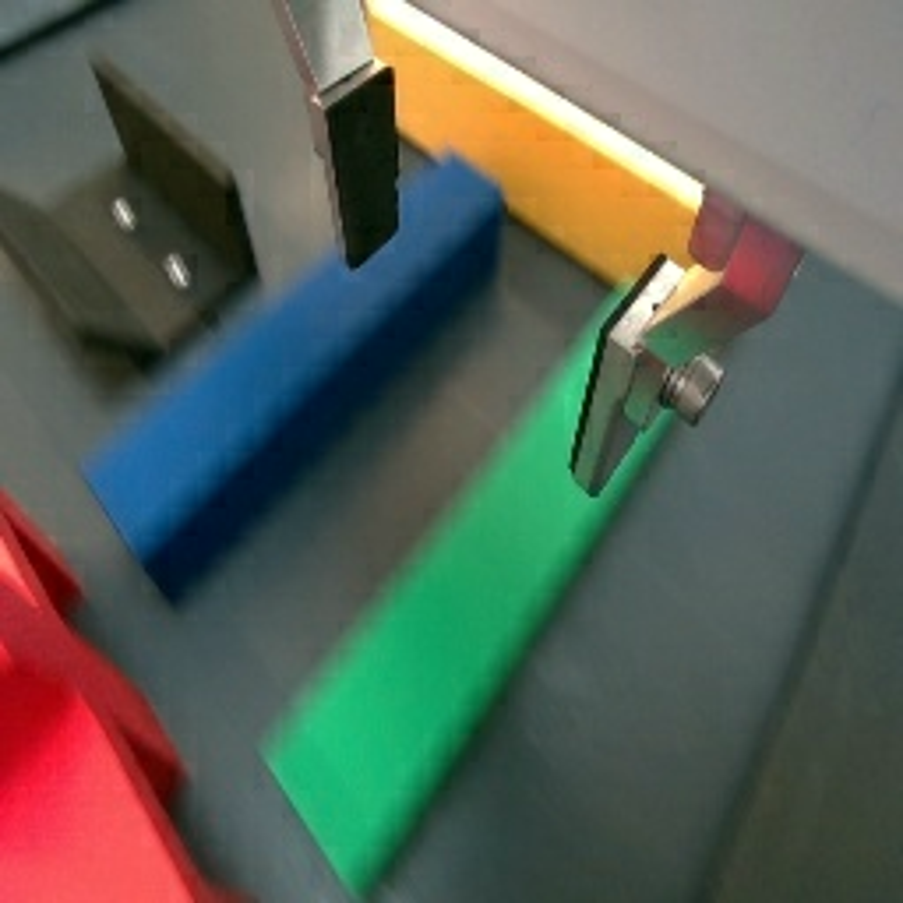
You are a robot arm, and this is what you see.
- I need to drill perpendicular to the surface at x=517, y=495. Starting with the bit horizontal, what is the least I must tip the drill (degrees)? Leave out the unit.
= 89
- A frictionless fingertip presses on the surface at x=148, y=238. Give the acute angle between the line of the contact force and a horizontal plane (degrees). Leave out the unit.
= 90
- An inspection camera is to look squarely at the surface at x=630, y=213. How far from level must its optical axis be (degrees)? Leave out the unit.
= 0
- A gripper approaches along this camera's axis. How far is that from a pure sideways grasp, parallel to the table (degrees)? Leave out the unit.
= 56
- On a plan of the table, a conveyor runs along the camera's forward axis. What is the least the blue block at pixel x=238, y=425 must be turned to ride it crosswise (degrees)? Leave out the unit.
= 47
